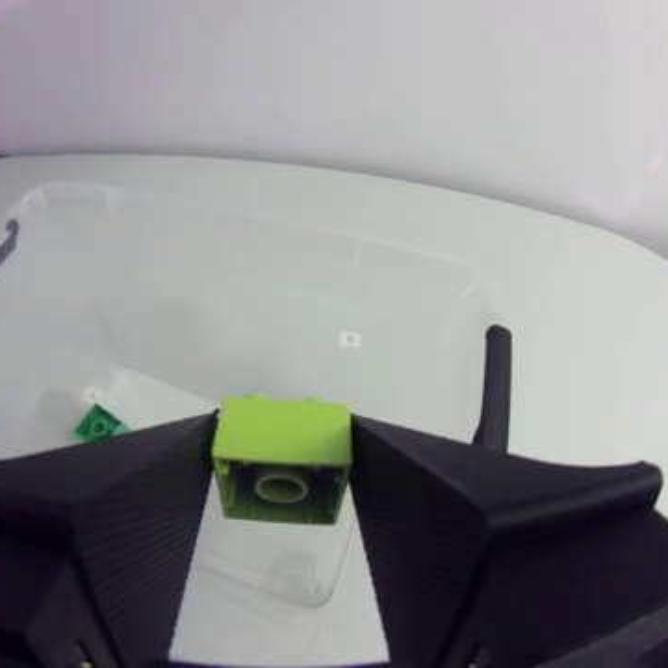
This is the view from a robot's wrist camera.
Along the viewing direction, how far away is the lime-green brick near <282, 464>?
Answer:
0.11 metres
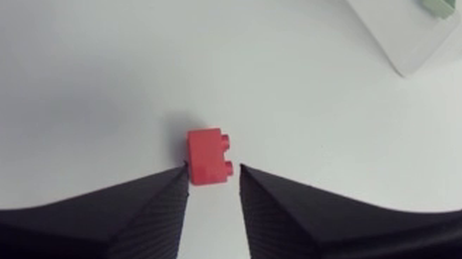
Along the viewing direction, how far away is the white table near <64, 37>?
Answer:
0.22 metres
